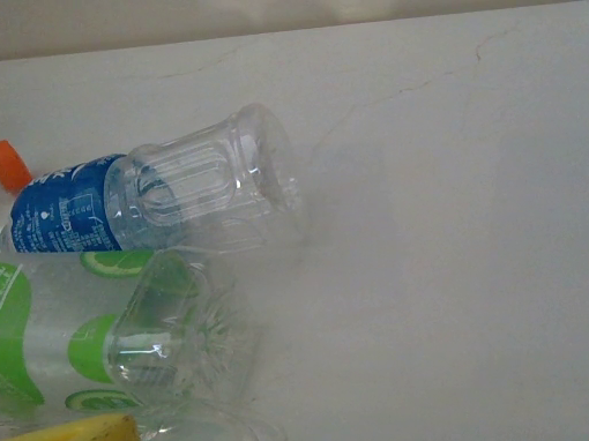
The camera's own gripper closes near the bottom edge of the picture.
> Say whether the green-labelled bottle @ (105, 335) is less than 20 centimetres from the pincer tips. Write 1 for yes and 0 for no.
1
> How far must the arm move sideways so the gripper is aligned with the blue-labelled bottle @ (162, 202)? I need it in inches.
Estimate: 3 inches to the left.
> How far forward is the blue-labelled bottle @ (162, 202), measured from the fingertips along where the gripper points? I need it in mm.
The blue-labelled bottle @ (162, 202) is 111 millimetres ahead.
